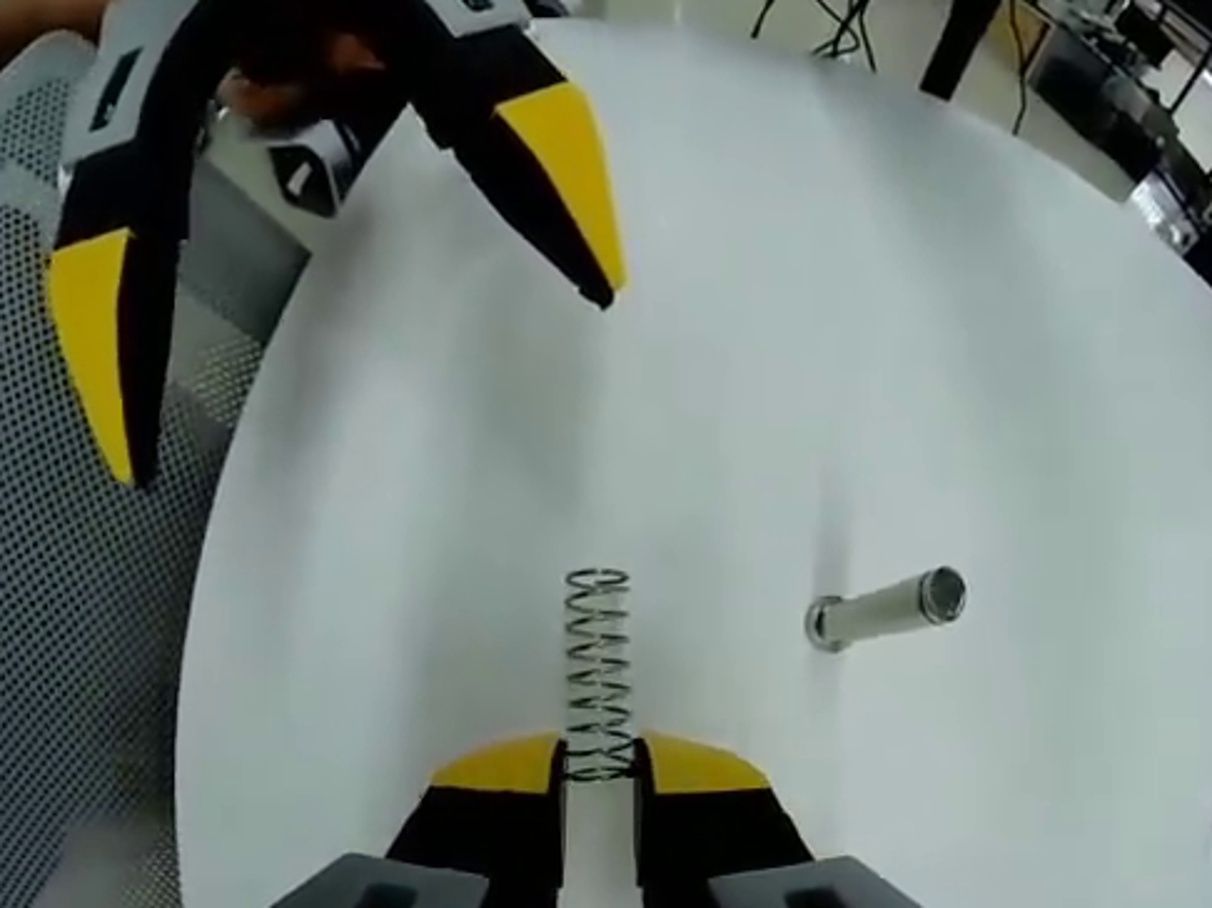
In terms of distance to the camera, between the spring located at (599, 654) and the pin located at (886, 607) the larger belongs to the spring.
